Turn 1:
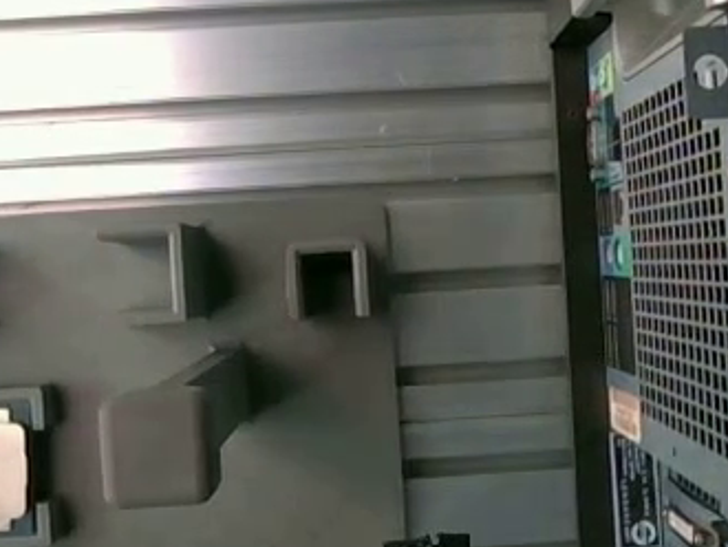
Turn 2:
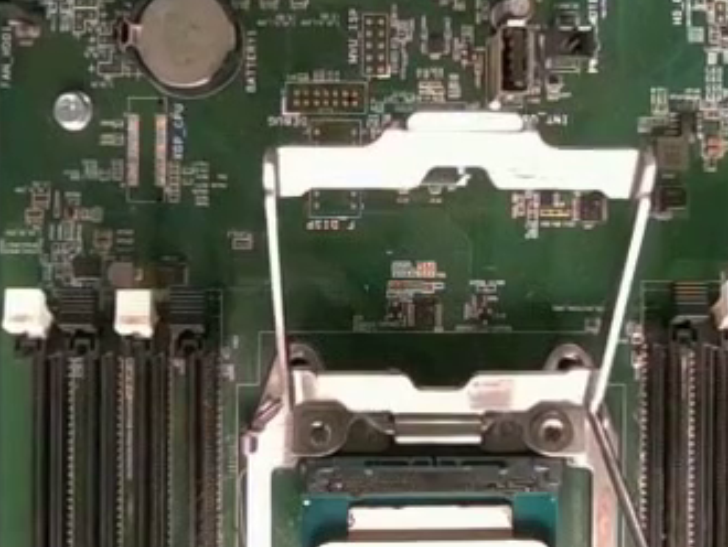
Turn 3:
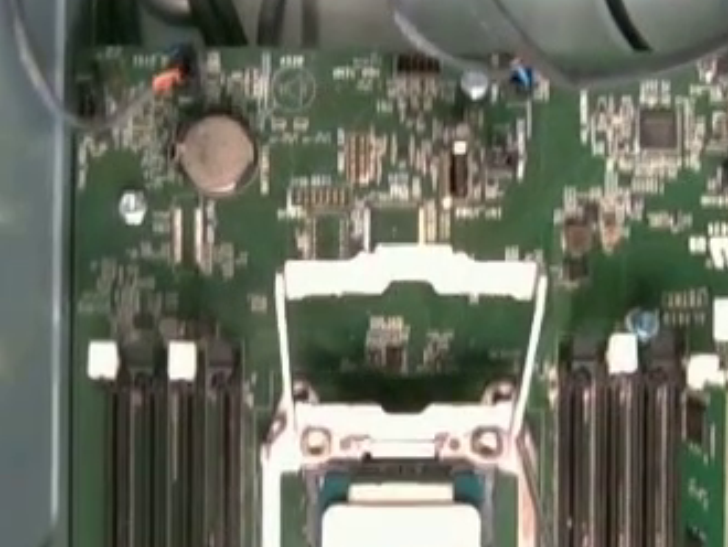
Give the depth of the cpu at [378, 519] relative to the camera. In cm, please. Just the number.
23.7

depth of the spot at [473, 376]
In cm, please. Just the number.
24.4

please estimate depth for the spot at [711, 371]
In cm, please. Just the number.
22.5

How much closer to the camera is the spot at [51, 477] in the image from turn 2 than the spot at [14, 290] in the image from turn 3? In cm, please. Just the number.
3.1

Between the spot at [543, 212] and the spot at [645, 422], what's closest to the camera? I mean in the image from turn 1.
spot at [645, 422]

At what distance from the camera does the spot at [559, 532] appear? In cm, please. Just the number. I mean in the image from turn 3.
24.4

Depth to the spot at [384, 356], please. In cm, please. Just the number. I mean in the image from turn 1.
37.3

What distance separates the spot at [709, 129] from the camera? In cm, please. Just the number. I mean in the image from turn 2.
18.0

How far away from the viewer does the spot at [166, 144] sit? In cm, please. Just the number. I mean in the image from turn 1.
37.7

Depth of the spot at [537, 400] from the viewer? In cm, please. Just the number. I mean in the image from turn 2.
17.3

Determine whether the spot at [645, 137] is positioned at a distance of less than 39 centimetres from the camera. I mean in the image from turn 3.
yep

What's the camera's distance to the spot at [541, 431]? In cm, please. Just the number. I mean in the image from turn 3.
24.4

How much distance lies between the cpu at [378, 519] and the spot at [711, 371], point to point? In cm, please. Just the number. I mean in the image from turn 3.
9.5

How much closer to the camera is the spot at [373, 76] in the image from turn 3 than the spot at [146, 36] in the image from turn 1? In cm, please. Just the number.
13.5

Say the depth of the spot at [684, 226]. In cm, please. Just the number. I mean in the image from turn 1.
26.4

